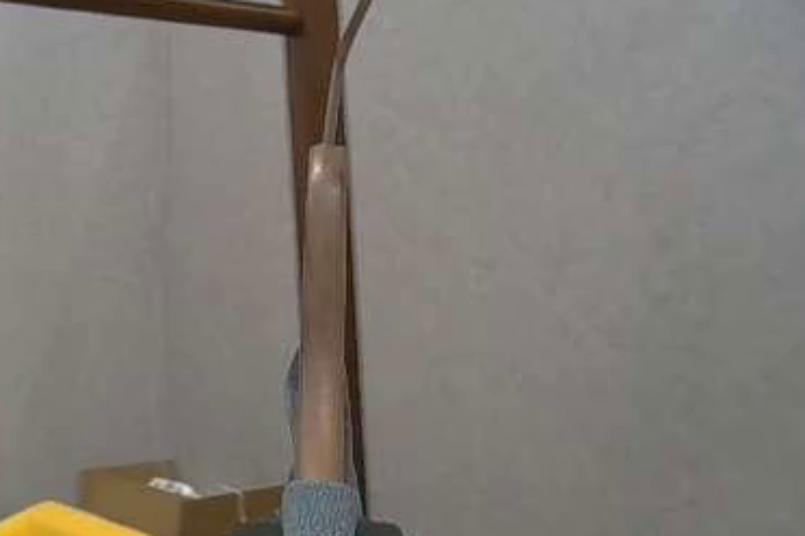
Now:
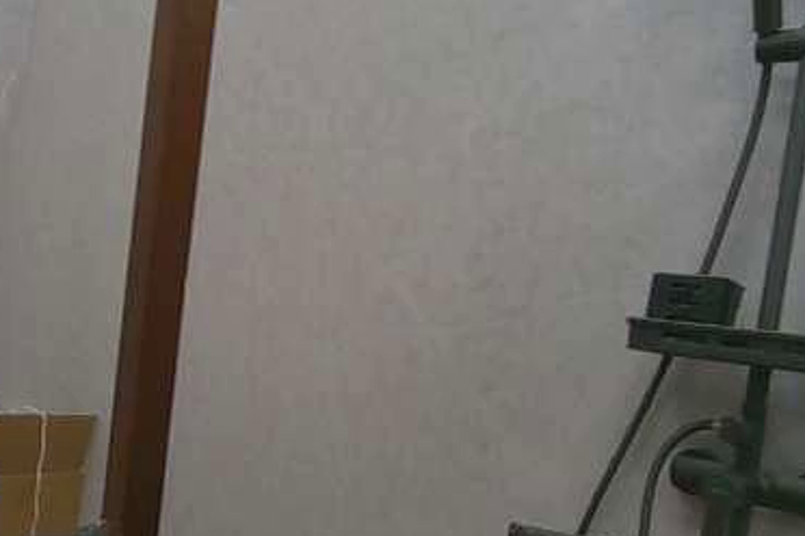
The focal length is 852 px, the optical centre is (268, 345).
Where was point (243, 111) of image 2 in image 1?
[380, 168]
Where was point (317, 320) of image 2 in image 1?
[490, 363]
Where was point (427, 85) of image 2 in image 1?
[562, 110]
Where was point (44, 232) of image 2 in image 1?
[210, 315]
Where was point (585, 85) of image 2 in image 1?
[733, 78]
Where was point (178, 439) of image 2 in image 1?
[371, 499]
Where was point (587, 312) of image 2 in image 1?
[783, 313]
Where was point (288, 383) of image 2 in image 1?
[473, 429]
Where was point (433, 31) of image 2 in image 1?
[558, 55]
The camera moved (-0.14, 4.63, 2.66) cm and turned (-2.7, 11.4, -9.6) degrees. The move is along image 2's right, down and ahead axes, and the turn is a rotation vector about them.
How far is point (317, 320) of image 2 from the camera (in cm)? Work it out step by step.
In image 1: (490, 363)
Lens distortion: small
Without the rotation = (490, 363) rotated by (2.7, -11.4, 9.6) degrees = (314, 345)
Shift in y = 345 - 320 = 25 px
Pixels from centre = 345 - 345 = 0 px
Depth = (focal length * move down - pixels from centre * move ahead) / shift = (852 * 4.63 - 0 * 2.66) / 25 = (3944.76 - 0) / 25 = 3944.76 / 25 = 157.8 cm
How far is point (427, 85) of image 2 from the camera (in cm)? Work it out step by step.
In image 1: (562, 110)
Lens distortion: small
Without the rotation = (562, 110) rotated by (2.7, -11.4, 9.6) degrees = (422, 116)
Shift in y = 116 - 85 = 31 px
Pixels from centre = 116 - 345 = -229 px
Depth = (focal length * move down - pixels from centre * move ahead) / shift = (852 * 4.63 - (-229) * 2.66) / 31 = (3944.76 - (-609.14)) / 31 = 4553.9 / 31 = 146.9 cm
